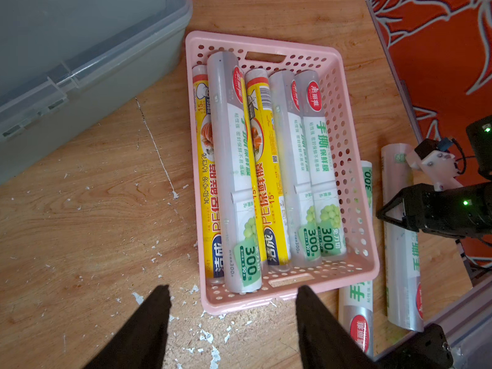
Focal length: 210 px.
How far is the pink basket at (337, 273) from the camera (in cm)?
27.2
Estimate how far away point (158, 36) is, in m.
0.244
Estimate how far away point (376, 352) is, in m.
0.368
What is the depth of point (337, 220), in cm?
33.1
